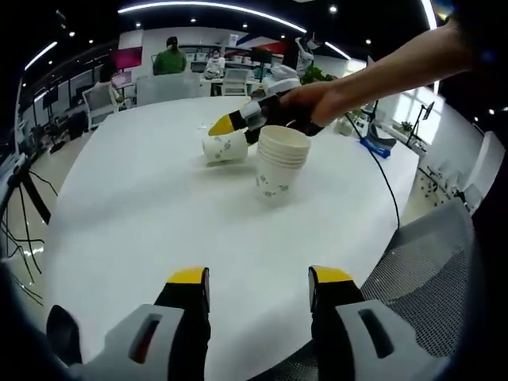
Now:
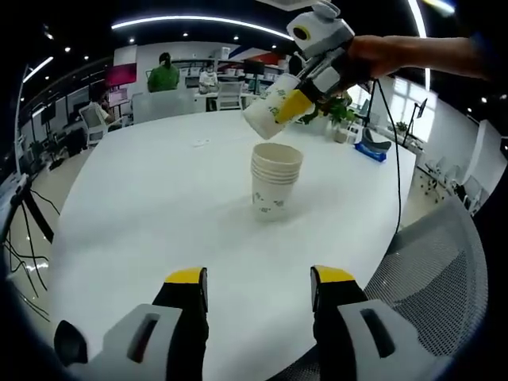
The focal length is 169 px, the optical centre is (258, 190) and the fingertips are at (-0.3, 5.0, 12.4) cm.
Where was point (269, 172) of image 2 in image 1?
[275, 154]
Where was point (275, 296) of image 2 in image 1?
[275, 284]
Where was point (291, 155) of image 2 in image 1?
[299, 139]
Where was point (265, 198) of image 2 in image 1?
[270, 182]
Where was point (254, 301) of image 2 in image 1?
[253, 288]
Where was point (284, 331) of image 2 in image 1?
[282, 321]
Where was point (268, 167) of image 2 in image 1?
[275, 149]
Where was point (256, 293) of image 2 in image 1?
[256, 280]
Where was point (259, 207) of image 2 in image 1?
[263, 191]
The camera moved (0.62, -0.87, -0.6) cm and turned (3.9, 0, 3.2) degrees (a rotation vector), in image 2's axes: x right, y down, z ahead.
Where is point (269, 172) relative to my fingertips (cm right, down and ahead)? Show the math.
Match in image 1: (275, 154)
Lens distortion: small
With the camera's turn undone = (275, 154) rotated by (-3.9, 0, -3.2) degrees = (273, 165)
Disparity in y = 165 - 172 = -7 px, too small to triangulate
Depth by eye ≈ 22.9 cm
Right of the camera = (x - centre x) * depth / focal length = (269 - 258) * 22.9 / 169 = 1.5 cm
Down from the camera = (y - centre y) * depth / focal length = (172 - 190) * 22.9 / 169 = -2.4 cm
From the fingertips = (right, down, depth) - fingertips = (1.5, -2.4, 22.9) - (-0.3, 5.0, 12.4) = (1.8, -7.4, 10.5) cm
Would the fingertips close on that exact spot? no
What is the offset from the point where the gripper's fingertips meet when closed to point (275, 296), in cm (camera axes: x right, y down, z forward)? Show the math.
Match in image 1: (275, 284)
Lens distortion: too large to triangulate
Depth by eye ≈ 17.5 cm
Right of the camera ≈ 2.2 cm
Down from the camera ≈ 12.9 cm
From the fingertips = (right, down, depth) - fingertips = (2.2, 12.9, 17.5) - (-0.3, 5.0, 12.4) = (2.5, 7.9, 5.1) cm
Would the fingertips close on that exact spot? no
